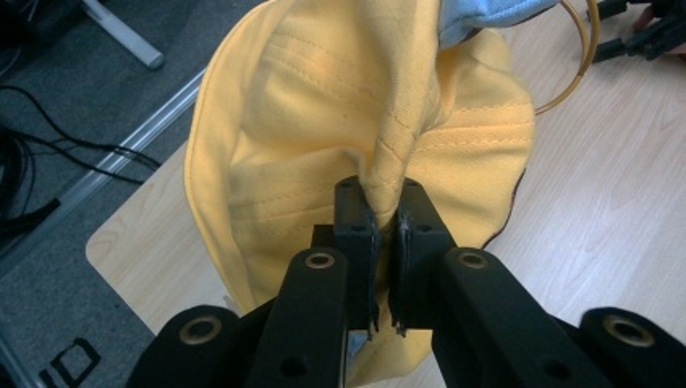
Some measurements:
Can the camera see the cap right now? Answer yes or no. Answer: yes
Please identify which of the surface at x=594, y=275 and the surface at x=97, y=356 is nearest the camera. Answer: the surface at x=594, y=275
